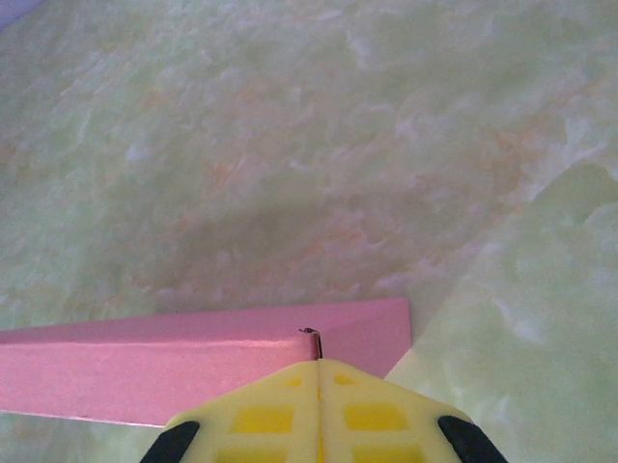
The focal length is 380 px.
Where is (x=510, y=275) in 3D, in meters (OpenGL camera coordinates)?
(0.105, -0.023, -0.198)

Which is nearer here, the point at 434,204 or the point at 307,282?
the point at 434,204

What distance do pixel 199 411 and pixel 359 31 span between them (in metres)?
0.289

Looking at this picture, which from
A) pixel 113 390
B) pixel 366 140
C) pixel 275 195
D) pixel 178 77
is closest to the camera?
pixel 113 390

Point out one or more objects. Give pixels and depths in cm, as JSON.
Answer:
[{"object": "box", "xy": [146, 367], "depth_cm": 11.8}]

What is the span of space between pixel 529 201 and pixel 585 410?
104 mm

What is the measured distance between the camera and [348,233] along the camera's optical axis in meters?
0.244

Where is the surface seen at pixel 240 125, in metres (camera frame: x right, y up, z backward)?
(-0.058, 0.087, -0.309)

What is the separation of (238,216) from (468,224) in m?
0.163

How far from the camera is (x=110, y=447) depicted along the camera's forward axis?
281 millimetres

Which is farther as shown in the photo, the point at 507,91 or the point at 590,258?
the point at 507,91

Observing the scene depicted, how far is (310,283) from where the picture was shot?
0.809 feet

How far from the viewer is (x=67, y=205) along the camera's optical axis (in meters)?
0.385

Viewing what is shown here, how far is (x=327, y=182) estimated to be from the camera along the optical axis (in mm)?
260

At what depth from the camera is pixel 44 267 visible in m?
0.374

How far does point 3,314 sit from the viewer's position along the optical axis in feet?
1.260

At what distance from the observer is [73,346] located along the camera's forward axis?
134mm

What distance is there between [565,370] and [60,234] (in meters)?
0.430
